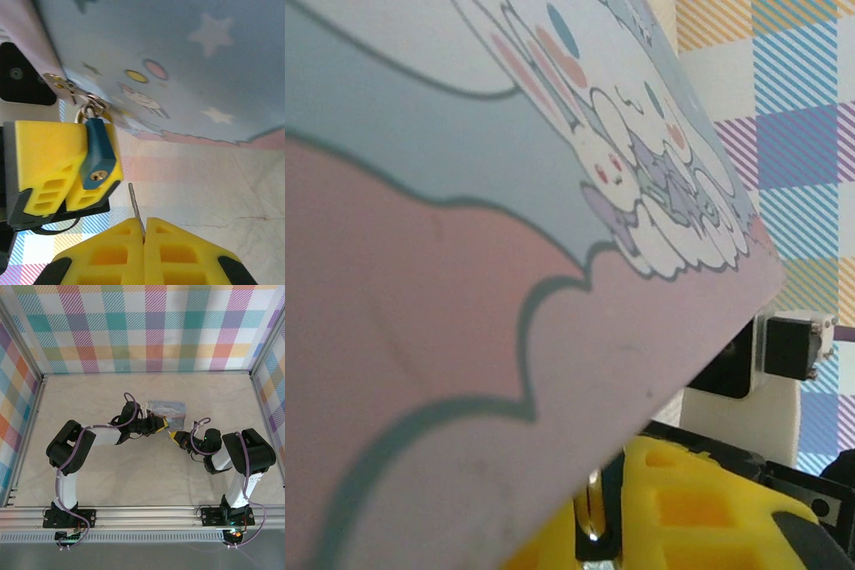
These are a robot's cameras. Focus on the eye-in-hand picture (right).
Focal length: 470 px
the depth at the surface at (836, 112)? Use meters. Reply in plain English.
In this image, the depth of the surface at (836, 112) is roughly 0.508 m.
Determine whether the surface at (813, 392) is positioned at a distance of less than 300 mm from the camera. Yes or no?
no
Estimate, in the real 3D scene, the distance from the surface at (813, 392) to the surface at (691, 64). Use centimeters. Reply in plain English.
The Euclidean distance from the surface at (813, 392) to the surface at (691, 64) measures 44.3 cm.
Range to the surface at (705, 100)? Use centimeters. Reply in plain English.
The distance between the lens and the surface at (705, 100) is 56.9 cm.
